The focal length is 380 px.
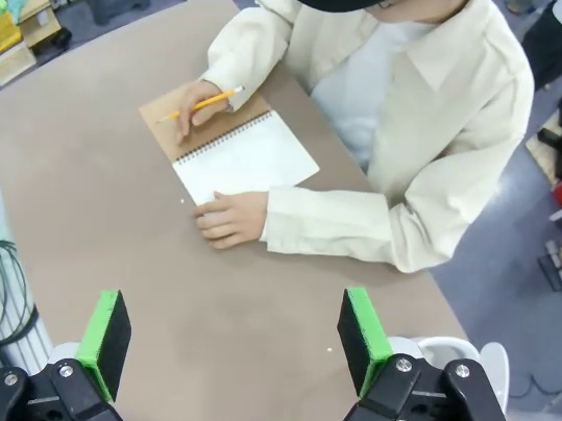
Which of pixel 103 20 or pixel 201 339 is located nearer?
pixel 201 339

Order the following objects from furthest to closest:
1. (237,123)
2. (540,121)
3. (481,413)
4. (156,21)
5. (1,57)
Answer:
(540,121) → (1,57) → (156,21) → (237,123) → (481,413)

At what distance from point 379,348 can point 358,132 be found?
0.603 meters

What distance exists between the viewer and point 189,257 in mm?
568

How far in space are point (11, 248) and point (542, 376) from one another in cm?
214.4

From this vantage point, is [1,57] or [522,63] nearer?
[522,63]

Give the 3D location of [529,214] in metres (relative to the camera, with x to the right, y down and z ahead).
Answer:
(1.302, 0.020, 1.693)

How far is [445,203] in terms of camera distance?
0.507m

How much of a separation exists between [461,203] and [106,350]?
1.655ft

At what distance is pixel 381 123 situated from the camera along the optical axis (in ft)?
1.968

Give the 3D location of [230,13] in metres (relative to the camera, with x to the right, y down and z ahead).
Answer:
(-0.107, -0.433, 0.750)

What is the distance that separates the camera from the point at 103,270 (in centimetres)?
54.4

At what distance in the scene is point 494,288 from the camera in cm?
154.1

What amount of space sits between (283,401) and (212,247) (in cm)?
25.9

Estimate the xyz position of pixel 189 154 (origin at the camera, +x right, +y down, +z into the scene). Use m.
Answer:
(-0.154, -0.094, 0.623)

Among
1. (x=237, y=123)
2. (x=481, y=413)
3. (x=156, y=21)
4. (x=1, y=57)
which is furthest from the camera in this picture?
(x=1, y=57)

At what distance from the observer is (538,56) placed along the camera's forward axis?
4.334 ft

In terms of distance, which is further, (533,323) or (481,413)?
(533,323)

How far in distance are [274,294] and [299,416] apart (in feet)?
0.629

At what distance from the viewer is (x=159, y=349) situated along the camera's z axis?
51.6 cm

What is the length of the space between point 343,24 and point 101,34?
5.735ft

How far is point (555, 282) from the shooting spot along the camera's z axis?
1.586 m

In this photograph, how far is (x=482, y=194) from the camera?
49.5cm
